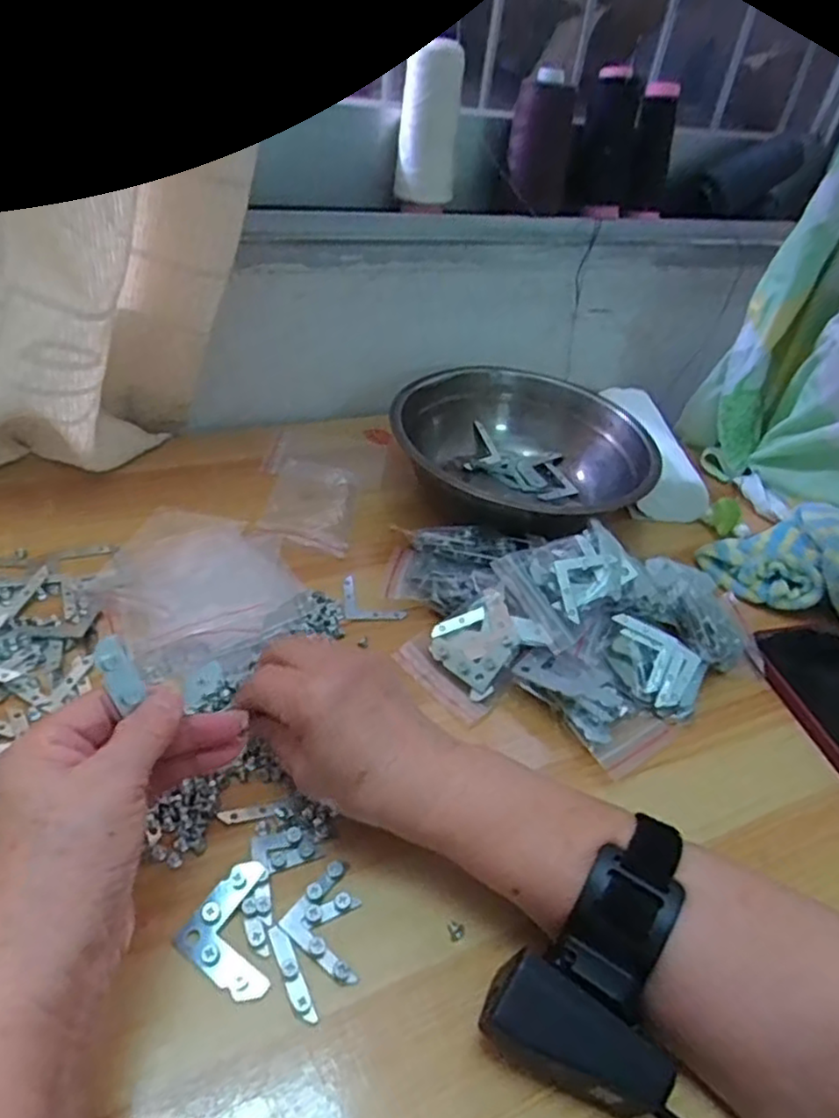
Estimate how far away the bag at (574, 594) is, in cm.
45.9
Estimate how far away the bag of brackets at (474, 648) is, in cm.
44.0
